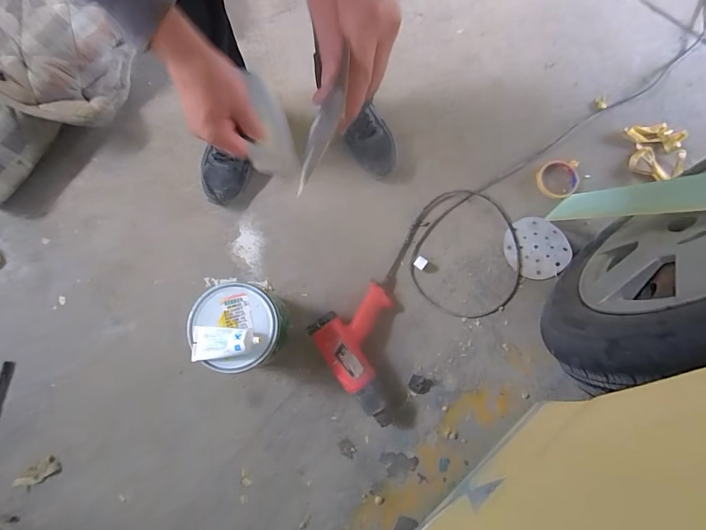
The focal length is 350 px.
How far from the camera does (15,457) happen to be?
72.8 centimetres

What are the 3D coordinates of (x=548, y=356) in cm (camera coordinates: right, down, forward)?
(42.9, 20.0, 77.5)

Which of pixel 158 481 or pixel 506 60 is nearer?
pixel 158 481

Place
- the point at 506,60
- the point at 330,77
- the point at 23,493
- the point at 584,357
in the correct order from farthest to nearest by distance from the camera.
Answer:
the point at 506,60
the point at 23,493
the point at 584,357
the point at 330,77

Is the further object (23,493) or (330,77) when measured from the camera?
(23,493)

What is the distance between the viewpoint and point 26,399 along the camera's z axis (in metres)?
0.75

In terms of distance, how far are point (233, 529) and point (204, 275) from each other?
20.84 inches

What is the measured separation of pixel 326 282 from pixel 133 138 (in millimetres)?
600

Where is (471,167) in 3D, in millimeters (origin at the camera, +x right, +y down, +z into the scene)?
(291, -239, 868)

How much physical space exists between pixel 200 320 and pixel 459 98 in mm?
821

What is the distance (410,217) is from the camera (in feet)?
2.75

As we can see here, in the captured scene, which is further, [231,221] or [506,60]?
[506,60]

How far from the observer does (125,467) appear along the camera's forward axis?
0.71 m

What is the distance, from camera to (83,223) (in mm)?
847

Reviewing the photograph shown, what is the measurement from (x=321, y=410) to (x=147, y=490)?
0.38 meters

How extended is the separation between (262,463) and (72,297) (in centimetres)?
56.3

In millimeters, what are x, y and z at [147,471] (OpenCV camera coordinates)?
(-417, 418, 716)

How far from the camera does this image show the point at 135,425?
734mm

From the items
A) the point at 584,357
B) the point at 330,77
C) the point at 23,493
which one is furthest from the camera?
the point at 23,493

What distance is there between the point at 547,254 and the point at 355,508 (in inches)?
27.21

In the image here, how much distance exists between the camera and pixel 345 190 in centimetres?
85.1

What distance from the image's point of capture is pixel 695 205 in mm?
641

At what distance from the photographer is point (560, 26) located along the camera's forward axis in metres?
0.95
